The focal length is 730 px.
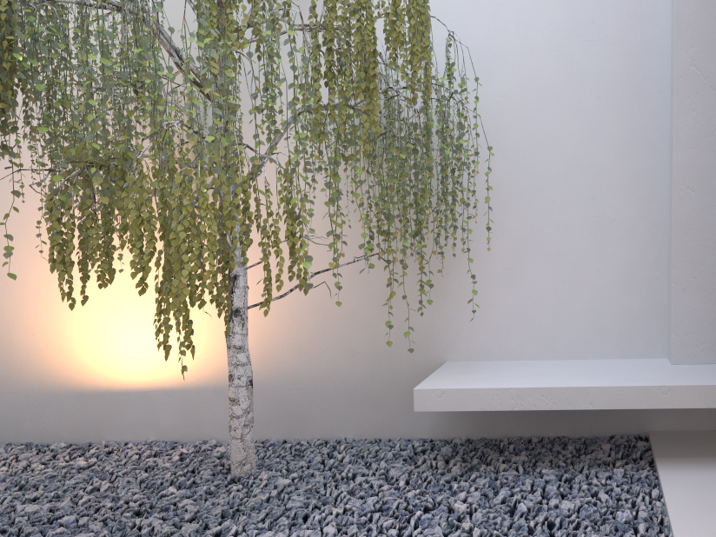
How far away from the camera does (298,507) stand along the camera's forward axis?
306cm

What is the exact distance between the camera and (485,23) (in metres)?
3.73

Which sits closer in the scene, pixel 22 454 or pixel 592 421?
pixel 592 421

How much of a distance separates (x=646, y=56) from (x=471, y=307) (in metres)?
1.54

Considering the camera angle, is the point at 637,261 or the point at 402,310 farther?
the point at 402,310

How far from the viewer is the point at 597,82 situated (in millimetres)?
3562

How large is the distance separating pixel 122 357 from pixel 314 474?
58.3 inches

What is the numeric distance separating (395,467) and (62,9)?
2378mm

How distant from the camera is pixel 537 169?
3.67 meters

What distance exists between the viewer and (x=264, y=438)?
4.20m

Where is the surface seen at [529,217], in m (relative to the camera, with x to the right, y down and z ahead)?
(0.85, -0.27, 3.70)

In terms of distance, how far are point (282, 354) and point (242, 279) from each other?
2.27 feet

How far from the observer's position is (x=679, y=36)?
325 centimetres

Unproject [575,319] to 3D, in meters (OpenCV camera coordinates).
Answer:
(1.09, 0.26, 3.64)

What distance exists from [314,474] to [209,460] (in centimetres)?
69

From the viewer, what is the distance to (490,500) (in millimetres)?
2906

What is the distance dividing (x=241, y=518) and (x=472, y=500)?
2.88 ft

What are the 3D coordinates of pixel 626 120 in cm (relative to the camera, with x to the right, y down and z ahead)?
(129, -76, 352)

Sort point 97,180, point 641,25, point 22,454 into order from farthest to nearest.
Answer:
1. point 22,454
2. point 641,25
3. point 97,180

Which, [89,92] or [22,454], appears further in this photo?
[22,454]

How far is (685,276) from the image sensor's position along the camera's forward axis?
3.28 meters

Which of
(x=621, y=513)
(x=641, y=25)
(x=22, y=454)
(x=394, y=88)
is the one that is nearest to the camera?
(x=621, y=513)

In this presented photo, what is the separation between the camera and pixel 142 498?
339 centimetres
